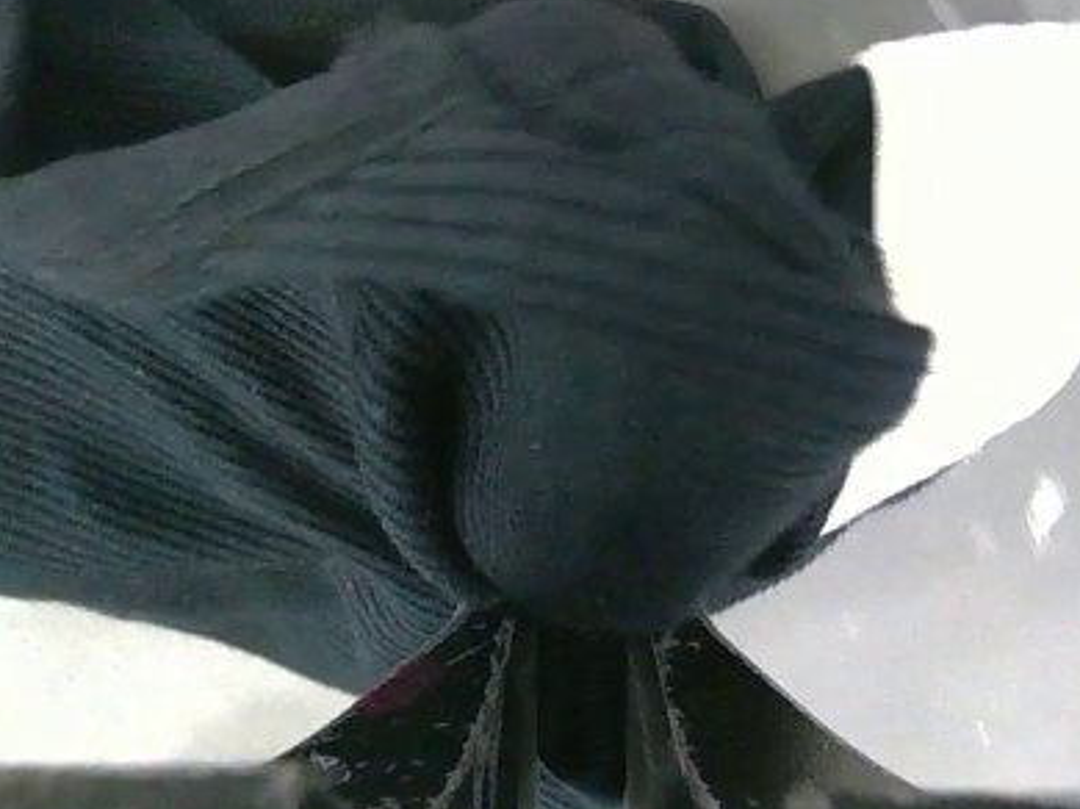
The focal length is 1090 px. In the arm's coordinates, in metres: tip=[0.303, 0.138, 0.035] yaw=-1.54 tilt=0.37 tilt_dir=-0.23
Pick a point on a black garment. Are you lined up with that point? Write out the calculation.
Black garment: pixel (289, 317)
Where the gripper would land: (577, 466)
Offset right in the picture ≈ -0.036 m
Offset up in the picture ≈ 0.036 m
Picture right, in the arm's axes = (cos(yaw), sin(yaw)) = (cos(-1.54), sin(-1.54)) = (0.031, -1.000)
Picture up, in the arm's axes = (-sin(yaw), cos(yaw)) = (1.000, 0.031)
Move = offset right * picture right + offset up * picture up = -0.036 * (0.031, -1.000) + 0.036 * (1.000, 0.031) = (0.035, 0.037) m
Target = tip + move = (0.303, 0.138) + (0.035, 0.037) = (0.338, 0.175) m
Length of the move = sqrt(0.035^2 + 0.037^2) = 0.051 m
Lined up (within 0.02 m)? 0.051 >= 0.02, so no
